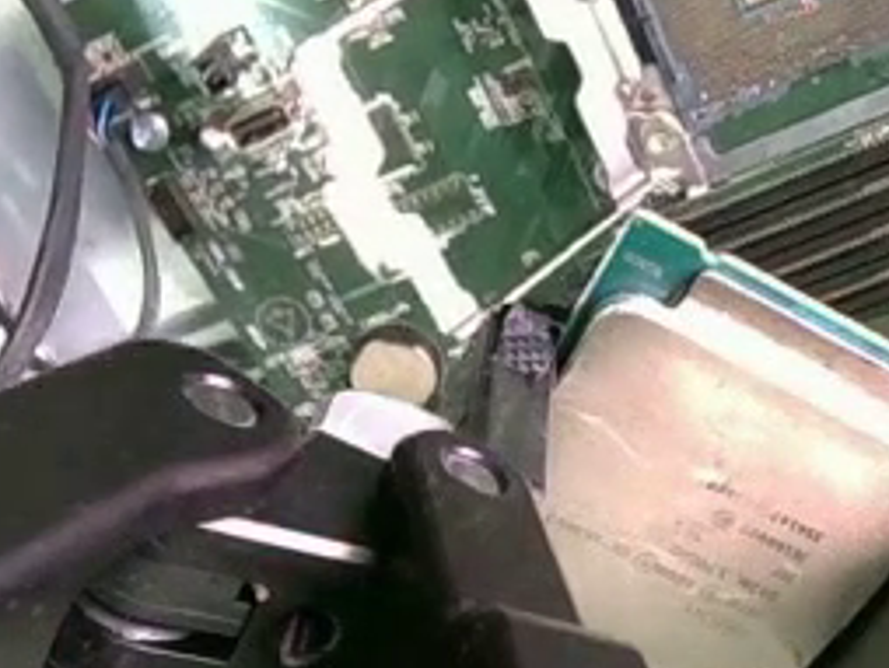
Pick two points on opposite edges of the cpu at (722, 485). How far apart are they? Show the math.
True span ≈ 4.2 cm
Endpoints: (555, 385), (880, 579)
Span in the image = sqrt((880 - 555)^2 + (579 - 385)^2) = 378 px
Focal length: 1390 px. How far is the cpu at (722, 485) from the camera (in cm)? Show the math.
Distance from the camera = focal length * true span / span in the image = 1390 * 4.2 / 378 = 15.4 cm
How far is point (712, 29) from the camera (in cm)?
27.9
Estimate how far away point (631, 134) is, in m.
0.288
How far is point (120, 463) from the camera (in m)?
0.095
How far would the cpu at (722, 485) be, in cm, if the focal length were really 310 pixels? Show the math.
Distance from the camera = focal length * true span / span in the image = 310 * 4.2 / 378 = 3.4 cm
